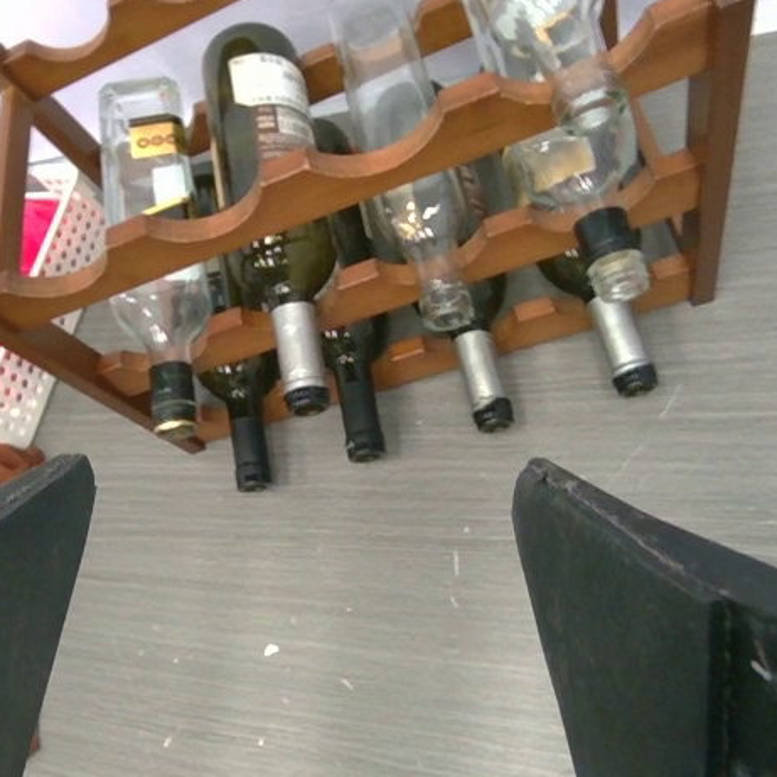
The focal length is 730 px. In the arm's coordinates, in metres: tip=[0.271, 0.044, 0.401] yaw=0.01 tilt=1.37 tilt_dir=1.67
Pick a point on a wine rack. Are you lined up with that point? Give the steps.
Wine rack: pixel (685, 44)
Spot straight below the gripper: (538, 667)
Gap right in the picture ≈ 0.127 m
Gap up in the picture ≈ 0.226 m
Picture right, in the arm's axes = (cos(yaw), sin(yaw)) = (cos(0.01), sin(0.01)) = (1.000, 0.010)
Picture up, in the arm's axes = (-sin(yaw), cos(yaw)) = (-0.010, 1.000)
Move = gap right × picture right + gap up × picture up = 0.127 × (1.000, 0.010) + 0.226 × (-0.010, 1.000) = (0.125, 0.227) m
Target = tip + move = (0.271, 0.044) + (0.125, 0.227) = (0.396, 0.271) m
Length of the move = √(0.125² + 0.227²) = 0.259 m
Lined up (within 0.02 m)? 0.259 ≥ 0.02, so no
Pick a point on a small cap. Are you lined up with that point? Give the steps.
Small cap: pixel (496, 413)
Spot straight below the gripper: (538, 667)
Gap right in the picture ≈ 0.000 m
Gap up in the picture ≈ 0.160 m
Picture right, in the arm's axes = (cos(yaw), sin(yaw)) = (cos(0.01), sin(0.01)) = (1.000, 0.010)
Picture up, in the arm's axes = (-sin(yaw), cos(yaw)) = (-0.010, 1.000)
Move = gap right × picture right + gap up × picture up = 0.000 × (1.000, 0.010) + 0.160 × (-0.010, 1.000) = (-0.002, 0.160) m
Target = tip + move = (0.271, 0.044) + (-0.002, 0.160) = (0.269, 0.204) m
Length of the move = √((-0.002)² + 0.160²) = 0.160 m
Lined up (within 0.02 m)? 0.160 ≥ 0.02, so no
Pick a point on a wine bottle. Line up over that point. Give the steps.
Wine bottle: pixel (258, 103)
Spot straight below the gripper: (538, 667)
Gap right in the picture ≈ -0.109 m
Gap up in the picture ≈ 0.339 m
Picture right, in the arm's axes = (cos(yaw), sin(yaw)) = (cos(0.01), sin(0.01)) = (1.000, 0.010)
Picture up, in the arm's axes = (-sin(yaw), cos(yaw)) = (-0.010, 1.000)
Move = gap right × picture right + gap up × picture up = -0.109 × (1.000, 0.010) + 0.339 × (-0.010, 1.000) = (-0.112, 0.338) m
Target = tip + move = (0.271, 0.044) + (-0.112, 0.338) = (0.159, 0.382) m
Length of the move = √((-0.112)² + 0.338²) = 0.356 m
Already lined up (within 0.02 m)? 0.356 ≥ 0.02, so no
